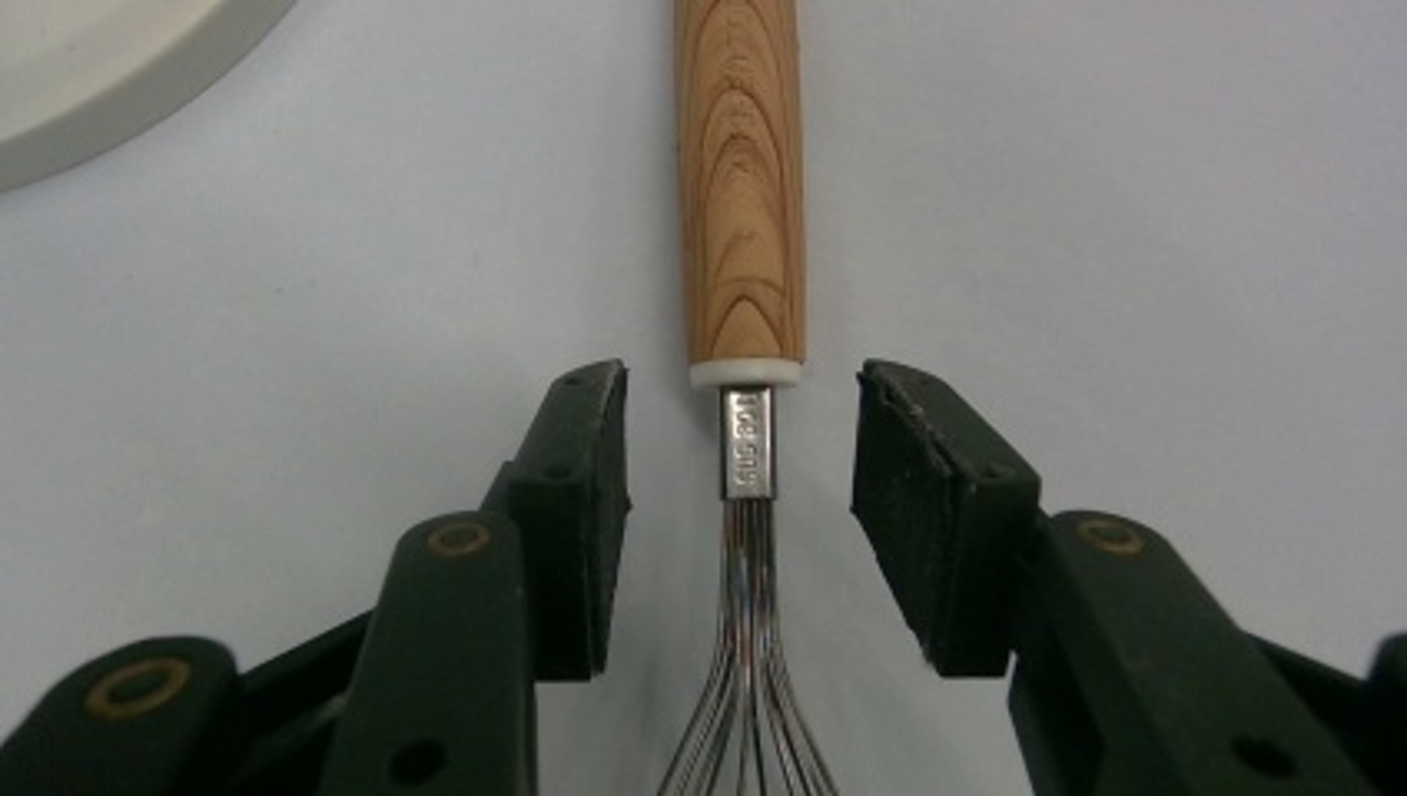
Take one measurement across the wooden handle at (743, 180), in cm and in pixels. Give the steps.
Actual size ≈ 2.1 cm
Edge pixels: (683, 182), (802, 179)
Apparent size = √((802 - 683)² + (182 - 179)²) = 119 px
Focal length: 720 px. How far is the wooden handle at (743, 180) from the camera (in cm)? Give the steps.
Depth = focal length · actual size / apparent size = 720 · 2.1 / 119 = 12.7 cm
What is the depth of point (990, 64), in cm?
15.2
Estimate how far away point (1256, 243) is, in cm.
15.6
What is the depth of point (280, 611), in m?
0.131
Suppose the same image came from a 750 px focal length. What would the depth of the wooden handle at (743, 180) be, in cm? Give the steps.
Depth = focal length · actual size / apparent size = 750 · 2.1 / 119 = 13.2 cm
